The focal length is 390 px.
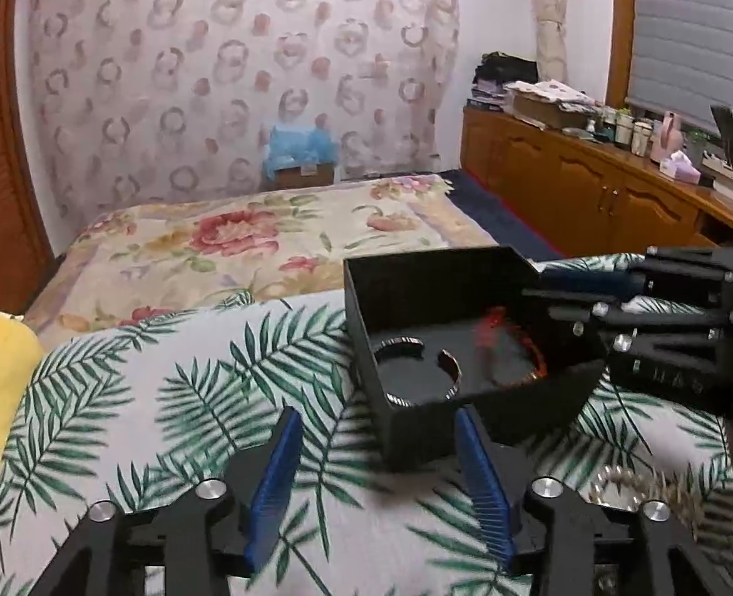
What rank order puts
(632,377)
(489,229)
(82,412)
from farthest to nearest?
(489,229) → (82,412) → (632,377)

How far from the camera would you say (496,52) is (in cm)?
181.5

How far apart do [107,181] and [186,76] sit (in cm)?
68.0

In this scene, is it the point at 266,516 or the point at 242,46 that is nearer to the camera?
the point at 266,516

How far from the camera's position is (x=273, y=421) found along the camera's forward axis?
216mm

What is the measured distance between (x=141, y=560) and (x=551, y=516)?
88 millimetres

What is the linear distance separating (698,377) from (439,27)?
7.404 feet

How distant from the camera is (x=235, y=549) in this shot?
59 mm

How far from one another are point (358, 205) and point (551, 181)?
946mm

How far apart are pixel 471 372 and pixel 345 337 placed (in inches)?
3.64

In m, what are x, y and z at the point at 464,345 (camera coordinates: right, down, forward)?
(0.070, 0.034, 0.268)

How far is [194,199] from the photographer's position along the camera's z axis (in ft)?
6.163

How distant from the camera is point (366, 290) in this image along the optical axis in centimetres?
26.5

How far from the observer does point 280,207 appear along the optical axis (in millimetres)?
1210

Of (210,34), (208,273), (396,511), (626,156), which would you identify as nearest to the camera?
(396,511)

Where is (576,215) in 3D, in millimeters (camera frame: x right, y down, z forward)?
(890, -366, 1448)

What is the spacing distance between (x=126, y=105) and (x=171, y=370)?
192.5cm

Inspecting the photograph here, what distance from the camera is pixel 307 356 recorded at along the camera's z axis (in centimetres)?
26.0

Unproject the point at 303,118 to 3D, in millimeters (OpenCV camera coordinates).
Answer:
(-339, -955, 1869)

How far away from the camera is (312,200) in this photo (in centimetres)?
125.0

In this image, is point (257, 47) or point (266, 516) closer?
point (266, 516)

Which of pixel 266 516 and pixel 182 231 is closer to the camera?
pixel 266 516

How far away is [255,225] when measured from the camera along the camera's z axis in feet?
3.647
